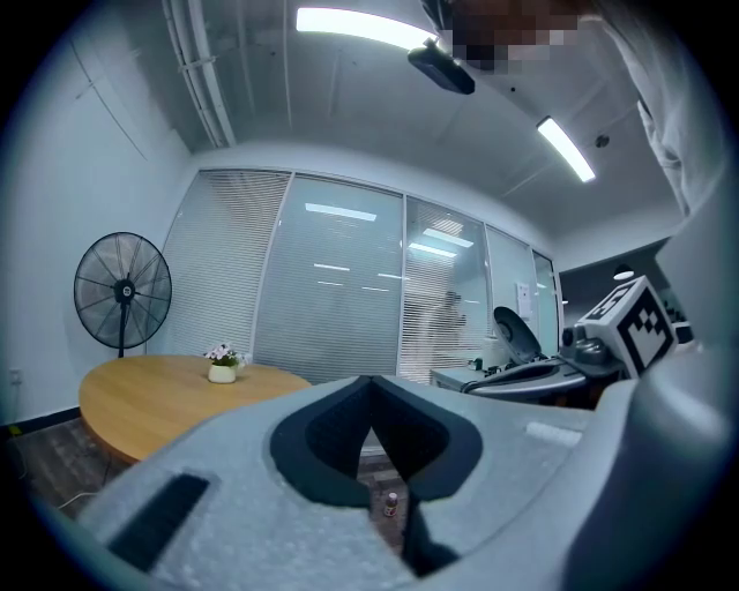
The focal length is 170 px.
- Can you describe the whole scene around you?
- I'm in an office-like room with a wall of glass panels, some with blinds, and bright strip lights overhead. A black fan stands on the left by a rounded wooden table with a white pot of flowers on it. On the right there is a desk area and a white block with a black-and-white marker pattern, and my gripper fills the foreground.
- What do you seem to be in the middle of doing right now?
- I seem to be holding my gripper above a small bottle, perhaps about to pick it up, though I can't be certain from one photo.
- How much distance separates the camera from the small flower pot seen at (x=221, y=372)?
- 1.9 feet
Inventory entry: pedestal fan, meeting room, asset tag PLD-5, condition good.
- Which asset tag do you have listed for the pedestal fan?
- The pedestal fan is listed under asset tag PLD-5.
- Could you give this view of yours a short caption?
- A fisheye view over a gripper in an office with a wooden table, a standing fan and glass partitions.
